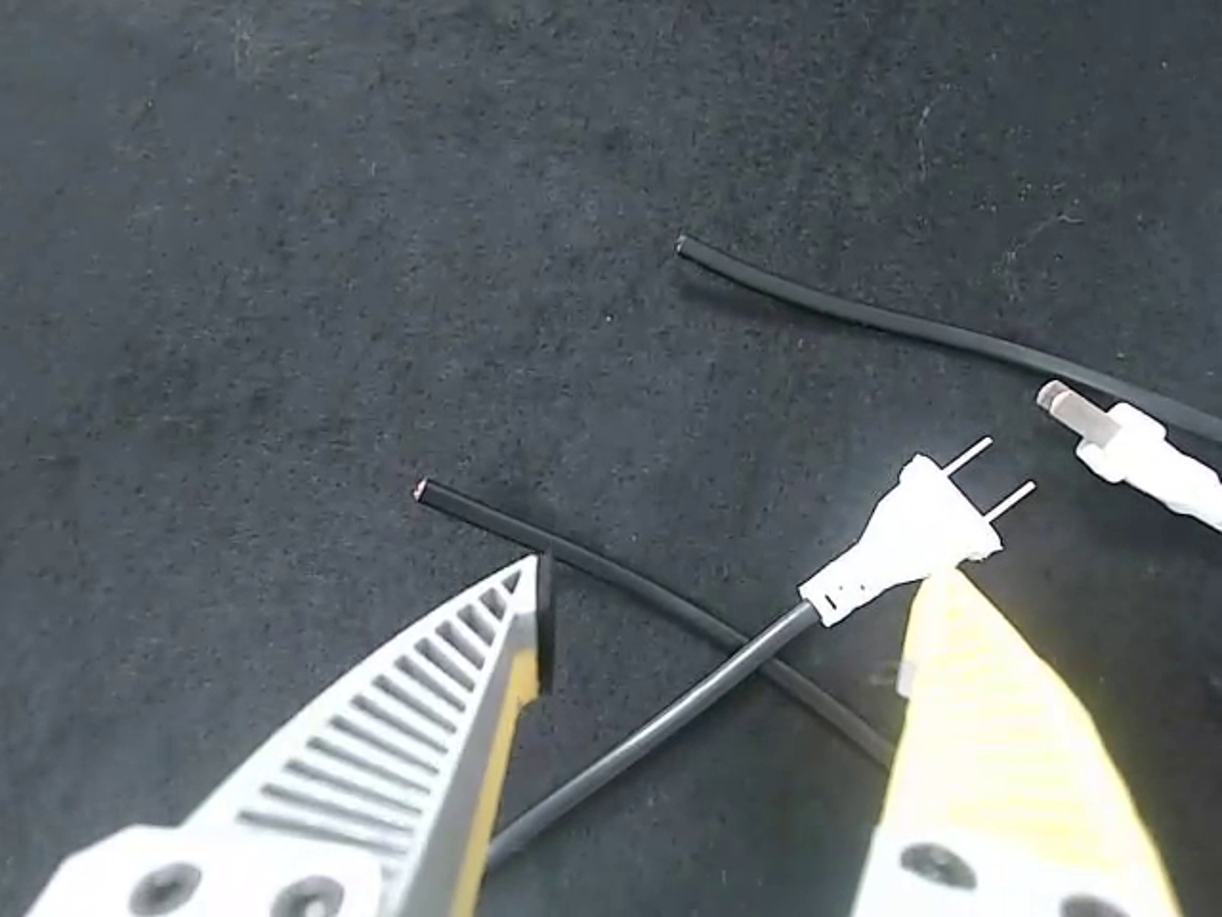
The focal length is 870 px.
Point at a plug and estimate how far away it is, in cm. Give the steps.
Pixel: (1127, 449)
Opposite edges: (1119, 482), (1151, 419)
Size in the image = sqrt((1151 - 1119)^2 + (482 - 419)^2) = 71 px
Physical size: about 1.5 cm
Distance from the camera = focal length * physical size / size in the image = 870 * 1.5 / 71 = 18.4 cm
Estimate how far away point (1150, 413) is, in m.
0.190
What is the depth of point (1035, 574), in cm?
18.1
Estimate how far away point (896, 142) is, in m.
0.214
